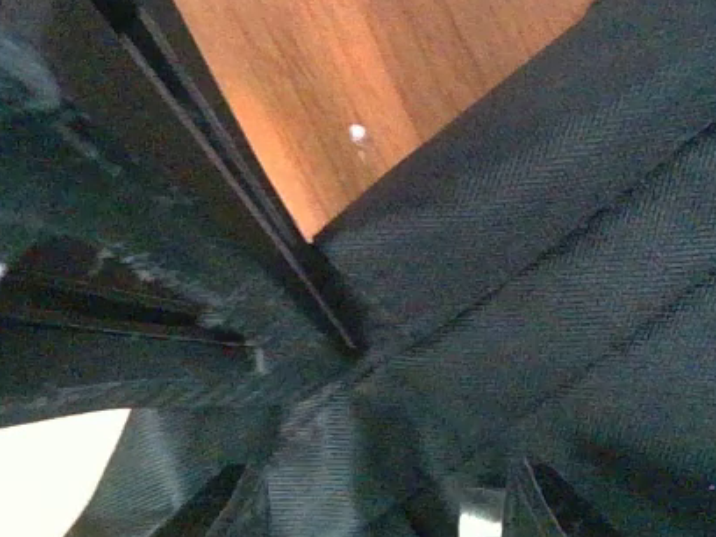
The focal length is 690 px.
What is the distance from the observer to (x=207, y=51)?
0.553 feet

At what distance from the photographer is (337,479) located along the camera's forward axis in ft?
0.399

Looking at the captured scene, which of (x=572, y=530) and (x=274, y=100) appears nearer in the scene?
(x=572, y=530)

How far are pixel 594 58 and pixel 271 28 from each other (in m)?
0.089

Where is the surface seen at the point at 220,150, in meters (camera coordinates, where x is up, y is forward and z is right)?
(0.016, 0.092, -0.018)

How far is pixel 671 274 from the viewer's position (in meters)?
0.109

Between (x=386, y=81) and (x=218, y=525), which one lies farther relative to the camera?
(x=386, y=81)

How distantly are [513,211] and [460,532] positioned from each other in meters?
0.058

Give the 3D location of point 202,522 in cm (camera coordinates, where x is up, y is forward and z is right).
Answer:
(-2.7, 7.5, -1.7)

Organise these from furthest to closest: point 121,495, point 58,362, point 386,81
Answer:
1. point 386,81
2. point 121,495
3. point 58,362

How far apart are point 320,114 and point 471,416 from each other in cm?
8.4

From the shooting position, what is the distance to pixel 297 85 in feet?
0.549

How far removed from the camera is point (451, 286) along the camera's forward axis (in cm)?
10.6

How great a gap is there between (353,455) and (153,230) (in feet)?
0.219

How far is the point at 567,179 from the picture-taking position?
10.2 centimetres

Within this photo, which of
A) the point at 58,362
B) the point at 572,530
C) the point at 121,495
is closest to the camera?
the point at 572,530

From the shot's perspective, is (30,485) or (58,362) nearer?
(58,362)

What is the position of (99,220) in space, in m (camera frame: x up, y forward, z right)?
(0.005, 0.065, -0.024)

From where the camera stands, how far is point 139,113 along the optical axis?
0.222ft

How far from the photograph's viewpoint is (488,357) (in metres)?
0.116

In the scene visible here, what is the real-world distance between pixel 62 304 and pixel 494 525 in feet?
0.258

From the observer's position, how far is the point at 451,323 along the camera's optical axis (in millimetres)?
115

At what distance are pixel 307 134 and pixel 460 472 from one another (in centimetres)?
8.9
